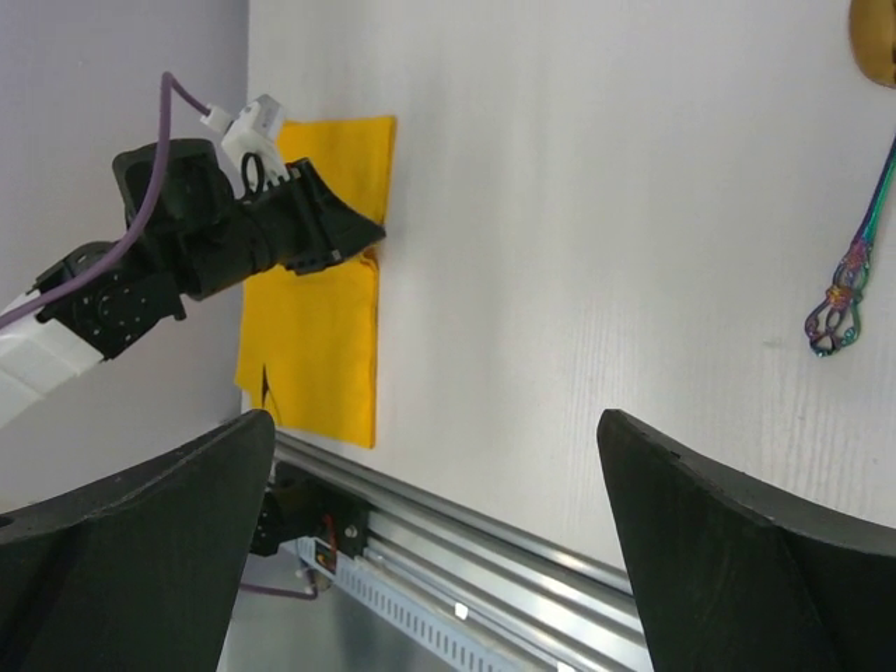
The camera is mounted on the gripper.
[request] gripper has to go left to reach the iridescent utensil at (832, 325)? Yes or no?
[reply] no
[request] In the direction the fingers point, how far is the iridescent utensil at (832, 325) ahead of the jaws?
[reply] 12 cm
